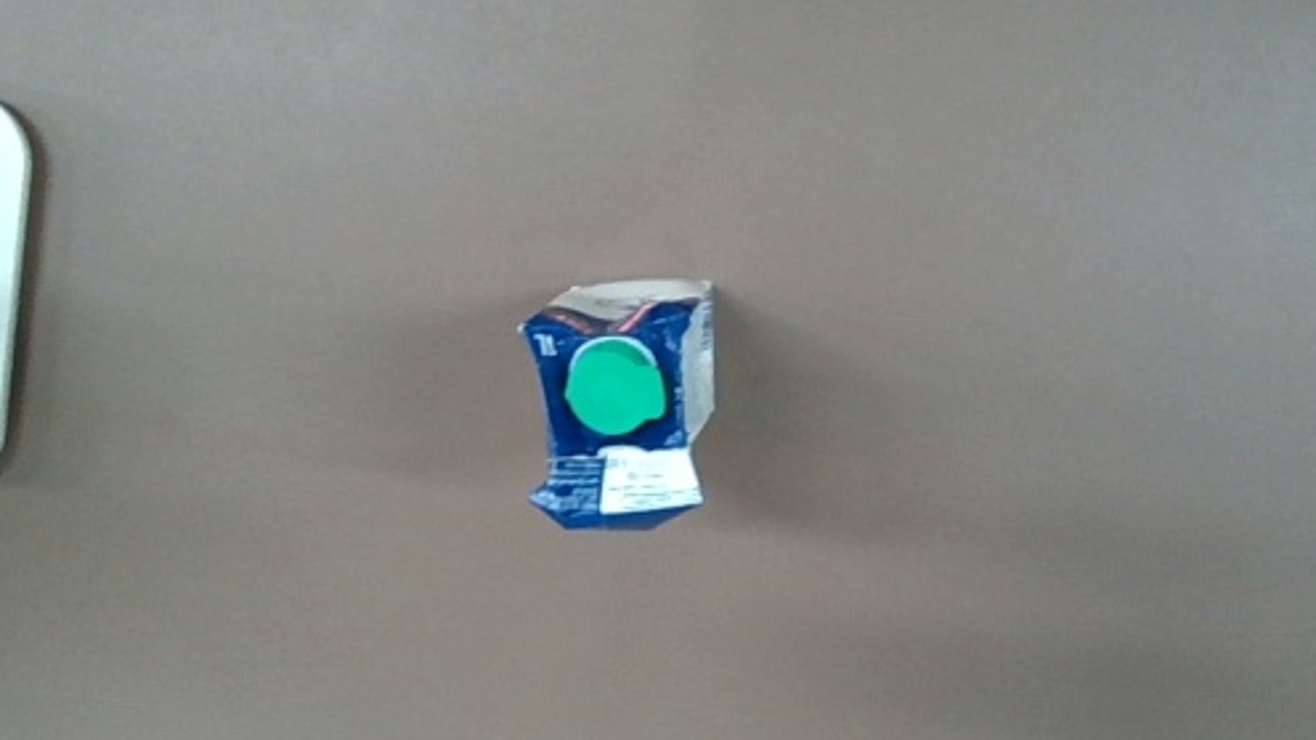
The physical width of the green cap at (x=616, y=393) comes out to 0.034m.
